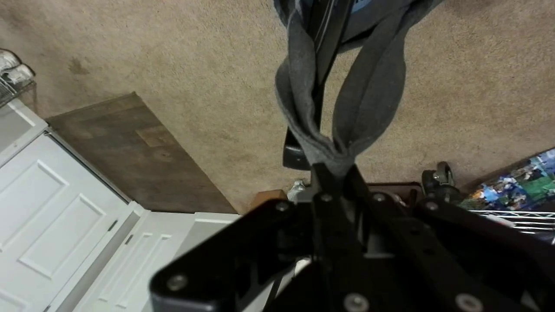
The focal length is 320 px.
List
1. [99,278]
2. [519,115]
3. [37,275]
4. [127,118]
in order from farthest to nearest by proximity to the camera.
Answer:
1. [99,278]
2. [37,275]
3. [127,118]
4. [519,115]

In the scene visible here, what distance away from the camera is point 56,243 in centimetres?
243.9

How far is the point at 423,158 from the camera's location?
1382mm

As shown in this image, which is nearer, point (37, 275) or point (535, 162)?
point (535, 162)

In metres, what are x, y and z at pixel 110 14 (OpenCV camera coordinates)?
(-0.769, -0.645, 1.445)

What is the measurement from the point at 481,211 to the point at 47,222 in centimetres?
281.9

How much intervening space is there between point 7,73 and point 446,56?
2.412 meters

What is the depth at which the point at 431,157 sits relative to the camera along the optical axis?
4.470 feet

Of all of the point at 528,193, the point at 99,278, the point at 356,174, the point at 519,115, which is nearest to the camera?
the point at 356,174

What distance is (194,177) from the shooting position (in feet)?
7.484

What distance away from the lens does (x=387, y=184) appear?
5.161 ft

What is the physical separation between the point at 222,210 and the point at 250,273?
248.6cm

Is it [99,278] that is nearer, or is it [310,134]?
[310,134]

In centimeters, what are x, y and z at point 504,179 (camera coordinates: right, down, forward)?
(86.5, 8.9, 122.7)

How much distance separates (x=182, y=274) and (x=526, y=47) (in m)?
1.193

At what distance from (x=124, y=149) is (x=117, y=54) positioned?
941mm

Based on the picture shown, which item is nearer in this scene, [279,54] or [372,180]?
[279,54]

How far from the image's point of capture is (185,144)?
79.07 inches

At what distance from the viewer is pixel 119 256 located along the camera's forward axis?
9.043 feet

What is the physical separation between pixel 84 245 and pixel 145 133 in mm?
1251

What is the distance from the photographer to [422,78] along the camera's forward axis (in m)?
1.127

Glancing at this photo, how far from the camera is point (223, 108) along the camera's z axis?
1.632 m

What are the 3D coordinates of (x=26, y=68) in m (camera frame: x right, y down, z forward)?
(-1.572, -0.550, 1.974)
